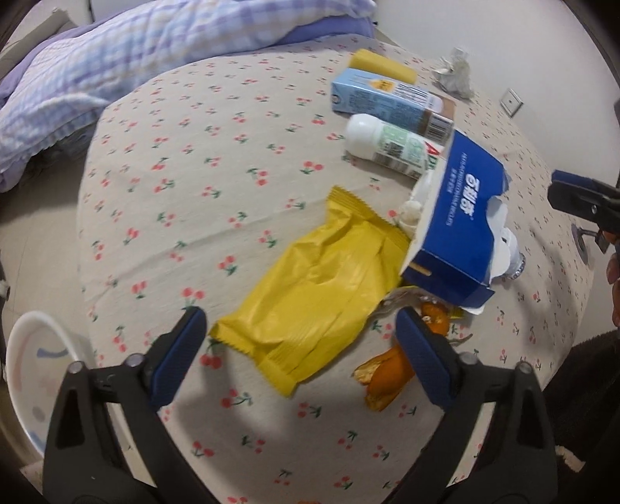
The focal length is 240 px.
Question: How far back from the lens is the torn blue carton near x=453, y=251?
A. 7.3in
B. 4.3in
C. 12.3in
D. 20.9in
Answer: B

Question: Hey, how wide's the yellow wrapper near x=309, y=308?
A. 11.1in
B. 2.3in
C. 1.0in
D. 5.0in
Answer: B

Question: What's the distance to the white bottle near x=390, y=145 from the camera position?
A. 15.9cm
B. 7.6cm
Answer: A

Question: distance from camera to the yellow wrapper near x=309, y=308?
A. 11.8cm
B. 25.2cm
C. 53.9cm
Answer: A

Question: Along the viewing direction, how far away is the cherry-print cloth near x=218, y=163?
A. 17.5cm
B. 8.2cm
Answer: A

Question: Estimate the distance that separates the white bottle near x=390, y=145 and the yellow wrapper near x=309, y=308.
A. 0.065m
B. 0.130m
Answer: B

